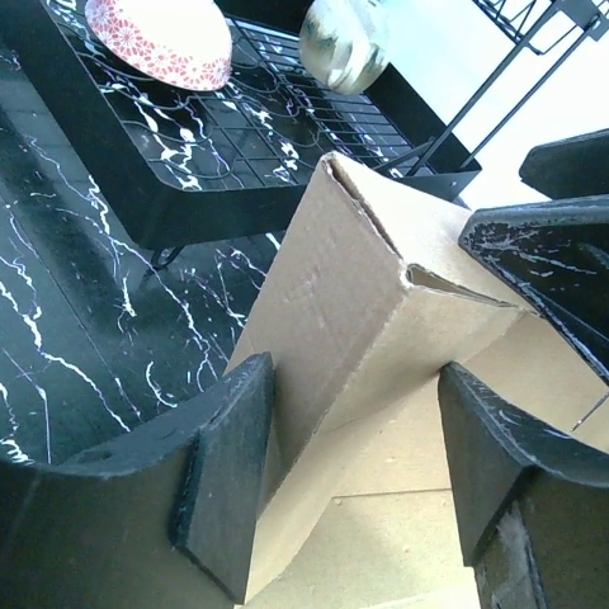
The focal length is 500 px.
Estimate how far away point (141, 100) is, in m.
0.395
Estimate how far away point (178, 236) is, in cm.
28.7
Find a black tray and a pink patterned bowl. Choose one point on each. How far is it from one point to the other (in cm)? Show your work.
Black tray: at (192, 168), depth ≈ 38.4 cm
Pink patterned bowl: at (175, 41), depth ≈ 37.4 cm
Offset across the image ≈ 9.5 cm
Depth offset = 38.4 - 37.4 = 1.0 cm
Total distance = sqrt(offset across the image^2 + depth offset^2) = sqrt(9.5^2 + 1.0^2) = 9.6 cm
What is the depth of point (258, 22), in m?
0.548
